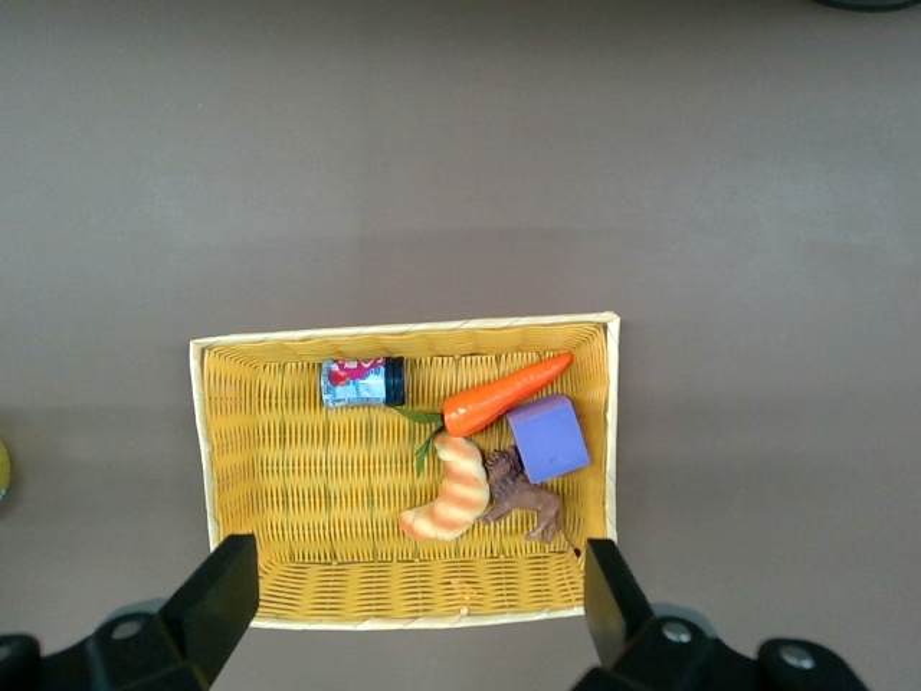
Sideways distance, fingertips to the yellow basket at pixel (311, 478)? 14.3 centimetres left
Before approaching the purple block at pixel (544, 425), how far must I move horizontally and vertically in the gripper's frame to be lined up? 9.0 centimetres right, 5.5 centimetres down
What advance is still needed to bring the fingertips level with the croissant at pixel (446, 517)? approximately 37.1 centimetres
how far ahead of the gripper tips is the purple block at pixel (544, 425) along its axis approximately 35.7 centimetres
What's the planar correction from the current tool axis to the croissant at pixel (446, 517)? 0.3 centimetres left, 15.2 centimetres down
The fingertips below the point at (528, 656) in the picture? no
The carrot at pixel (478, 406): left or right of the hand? right
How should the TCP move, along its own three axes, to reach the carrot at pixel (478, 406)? 2.8 centimetres right, 4.0 centimetres down, 36.9 centimetres forward
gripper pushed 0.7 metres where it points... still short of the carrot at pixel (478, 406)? no
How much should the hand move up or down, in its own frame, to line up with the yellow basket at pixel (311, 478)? 12.3 centimetres down
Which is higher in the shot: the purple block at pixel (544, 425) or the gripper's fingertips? the purple block at pixel (544, 425)
